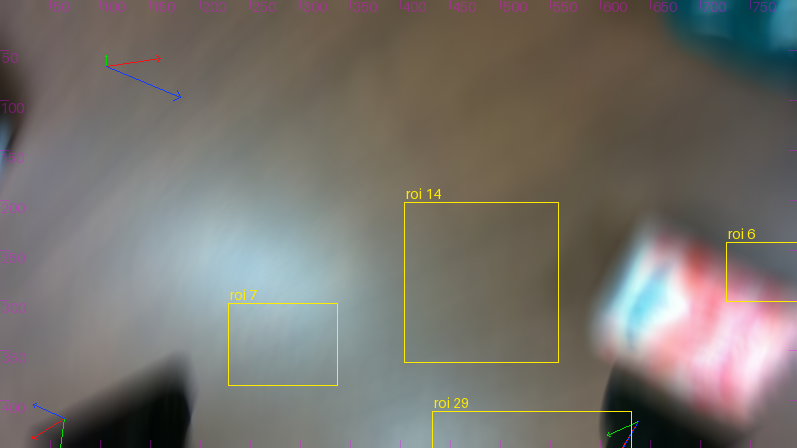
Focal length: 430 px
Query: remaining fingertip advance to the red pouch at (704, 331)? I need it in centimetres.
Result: Approx. 7 cm
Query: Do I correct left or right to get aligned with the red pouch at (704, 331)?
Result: Right
